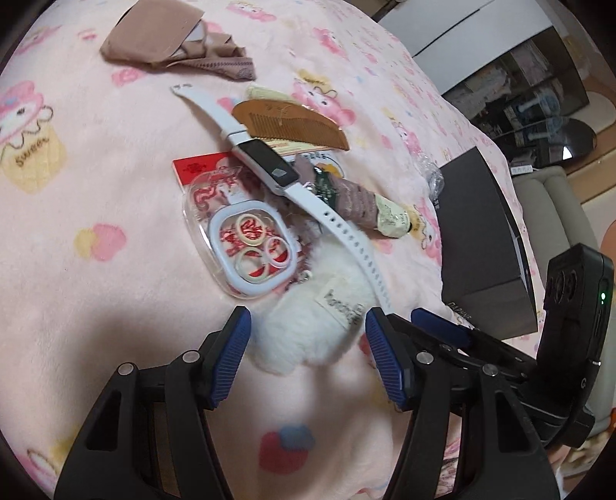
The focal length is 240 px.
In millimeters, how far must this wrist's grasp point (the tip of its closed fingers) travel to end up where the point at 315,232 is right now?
49

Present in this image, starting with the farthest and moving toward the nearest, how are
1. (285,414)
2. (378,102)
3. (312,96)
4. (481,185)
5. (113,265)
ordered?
(378,102)
(481,185)
(312,96)
(285,414)
(113,265)

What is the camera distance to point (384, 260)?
0.188 metres

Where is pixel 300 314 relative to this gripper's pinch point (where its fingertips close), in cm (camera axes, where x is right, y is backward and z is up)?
(-0.2, 1.5, 0.4)

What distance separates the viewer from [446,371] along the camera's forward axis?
0.064 meters

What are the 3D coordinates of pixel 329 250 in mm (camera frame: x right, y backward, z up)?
(13, -132, 0)

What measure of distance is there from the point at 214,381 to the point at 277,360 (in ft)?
0.161

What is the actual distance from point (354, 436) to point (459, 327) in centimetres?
11.5

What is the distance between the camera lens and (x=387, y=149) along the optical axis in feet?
0.861

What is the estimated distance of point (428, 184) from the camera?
0.317 metres

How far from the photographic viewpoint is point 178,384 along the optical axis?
0.058m

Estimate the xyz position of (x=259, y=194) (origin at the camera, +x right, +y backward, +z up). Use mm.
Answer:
(-28, -138, 34)

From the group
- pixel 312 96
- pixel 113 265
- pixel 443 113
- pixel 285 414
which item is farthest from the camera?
pixel 443 113

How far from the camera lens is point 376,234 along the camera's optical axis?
0.202m

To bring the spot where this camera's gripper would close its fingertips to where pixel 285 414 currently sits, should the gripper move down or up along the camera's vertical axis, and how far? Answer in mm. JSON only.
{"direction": "down", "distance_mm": 50}

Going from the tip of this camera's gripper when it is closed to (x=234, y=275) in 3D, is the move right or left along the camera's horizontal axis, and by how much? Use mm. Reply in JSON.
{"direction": "left", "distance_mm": 34}

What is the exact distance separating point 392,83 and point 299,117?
1.302 feet

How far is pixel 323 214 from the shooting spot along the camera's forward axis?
0.138 m

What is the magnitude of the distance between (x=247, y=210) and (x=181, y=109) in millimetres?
94

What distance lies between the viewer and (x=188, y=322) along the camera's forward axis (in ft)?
0.316

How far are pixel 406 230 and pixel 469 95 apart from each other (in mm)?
1940

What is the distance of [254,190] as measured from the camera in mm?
137

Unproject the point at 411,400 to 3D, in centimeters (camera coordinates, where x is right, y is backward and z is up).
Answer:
(3.4, -6.1, -4.9)

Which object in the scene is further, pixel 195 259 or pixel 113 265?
pixel 195 259

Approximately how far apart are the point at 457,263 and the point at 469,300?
47mm

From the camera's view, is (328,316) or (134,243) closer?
(134,243)

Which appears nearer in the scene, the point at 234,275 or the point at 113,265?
the point at 113,265
